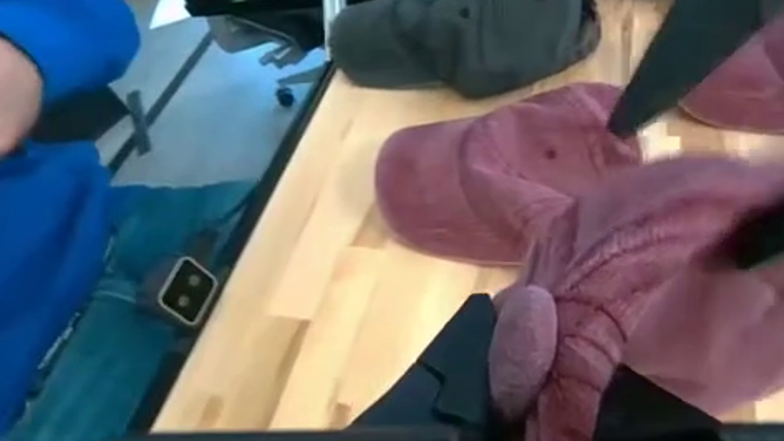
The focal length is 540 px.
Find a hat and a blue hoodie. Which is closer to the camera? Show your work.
Hat: at (479, 174), depth ≈ 39.8 cm
Blue hoodie: at (10, 222), depth ≈ 51.1 cm
Compare the depths: 39.8 < 51.1
Closer: hat
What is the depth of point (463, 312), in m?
0.095
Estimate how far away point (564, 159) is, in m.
0.437
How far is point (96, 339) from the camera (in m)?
0.522
